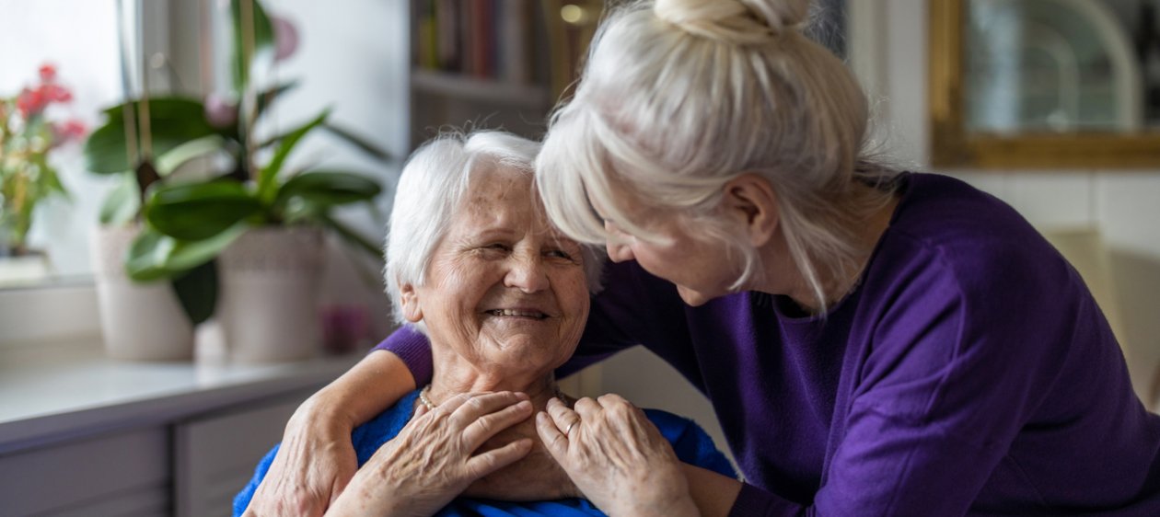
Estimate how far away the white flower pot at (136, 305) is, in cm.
200.2
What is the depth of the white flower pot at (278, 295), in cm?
200.0
